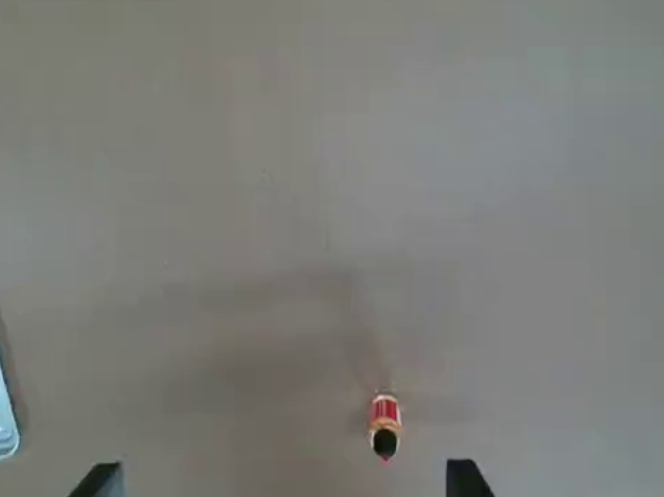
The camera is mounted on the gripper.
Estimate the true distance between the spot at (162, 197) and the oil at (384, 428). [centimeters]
The distance of the spot at (162, 197) from the oil at (384, 428) is about 34.1 cm.
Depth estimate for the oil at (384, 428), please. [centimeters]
The distance from the camera to the oil at (384, 428) is 51.4 cm.
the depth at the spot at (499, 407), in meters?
The estimated depth of the spot at (499, 407) from the camera is 0.586 m.
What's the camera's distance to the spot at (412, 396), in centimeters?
From the lens, the spot at (412, 396) is about 59.5 cm away.
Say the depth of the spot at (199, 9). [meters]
The z-distance from the camera to the spot at (199, 9) is 0.583 m.
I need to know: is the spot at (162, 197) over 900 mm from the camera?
No.
